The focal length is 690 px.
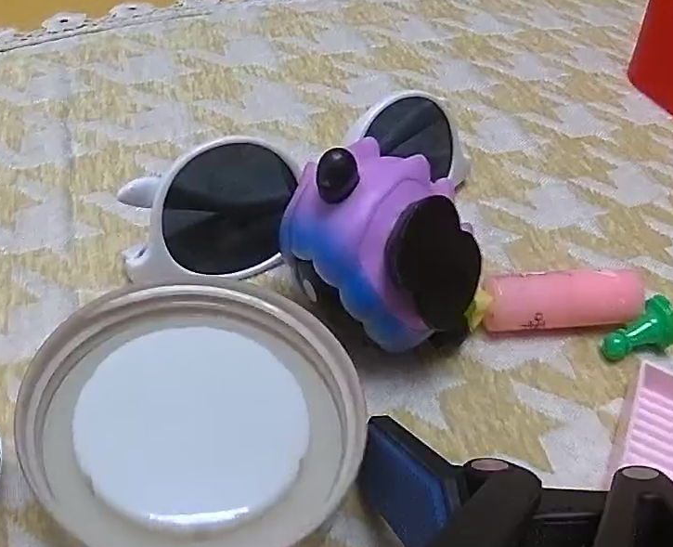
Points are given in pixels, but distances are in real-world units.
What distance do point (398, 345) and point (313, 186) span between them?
1.82 inches

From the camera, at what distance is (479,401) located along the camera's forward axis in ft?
0.618

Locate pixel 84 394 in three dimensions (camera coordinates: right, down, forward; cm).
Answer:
(-5.6, 2.8, 14.9)

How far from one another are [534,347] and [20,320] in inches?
6.00

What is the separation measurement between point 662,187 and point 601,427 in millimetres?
130

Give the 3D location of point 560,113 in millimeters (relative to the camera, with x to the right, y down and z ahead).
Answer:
(104, -70, 299)

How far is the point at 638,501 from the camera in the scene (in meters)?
0.093

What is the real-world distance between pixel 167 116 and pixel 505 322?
0.151 meters

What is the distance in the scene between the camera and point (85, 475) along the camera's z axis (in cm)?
13.6

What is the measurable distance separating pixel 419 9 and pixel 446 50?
0.045m

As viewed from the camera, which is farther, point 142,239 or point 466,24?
point 466,24

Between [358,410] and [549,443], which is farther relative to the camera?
[549,443]

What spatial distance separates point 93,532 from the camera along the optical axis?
0.416 ft

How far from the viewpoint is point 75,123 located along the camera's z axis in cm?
25.4

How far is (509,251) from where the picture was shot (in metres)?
0.232

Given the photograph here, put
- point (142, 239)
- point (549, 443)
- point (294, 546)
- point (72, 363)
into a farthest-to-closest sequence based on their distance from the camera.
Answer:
1. point (142, 239)
2. point (549, 443)
3. point (72, 363)
4. point (294, 546)

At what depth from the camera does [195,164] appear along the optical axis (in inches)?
7.42

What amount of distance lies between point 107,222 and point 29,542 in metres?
0.111

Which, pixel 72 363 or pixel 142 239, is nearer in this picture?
pixel 72 363

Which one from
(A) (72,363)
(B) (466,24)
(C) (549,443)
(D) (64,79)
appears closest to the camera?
(A) (72,363)

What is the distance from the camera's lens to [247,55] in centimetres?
30.2

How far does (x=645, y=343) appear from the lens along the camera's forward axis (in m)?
0.203

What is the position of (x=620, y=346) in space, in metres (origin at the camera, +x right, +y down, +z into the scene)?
(0.088, 0.022, 0.200)
